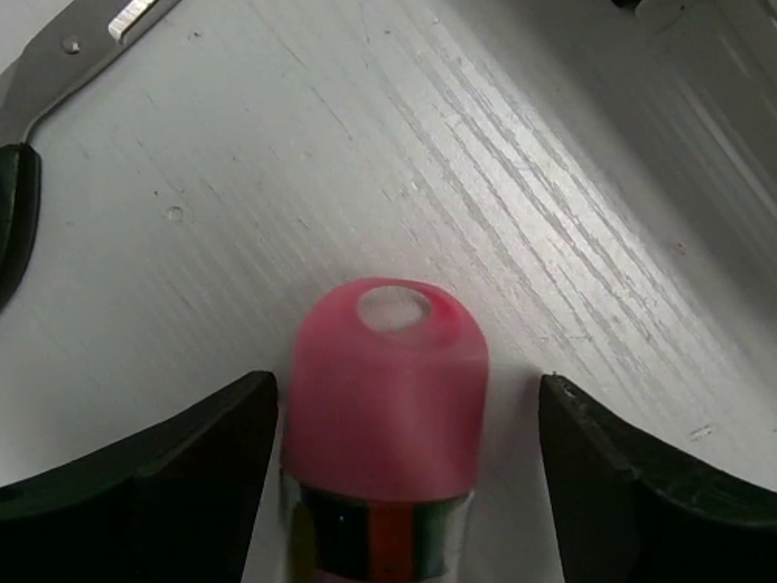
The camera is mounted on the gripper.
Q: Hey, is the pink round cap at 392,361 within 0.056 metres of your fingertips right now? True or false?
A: true
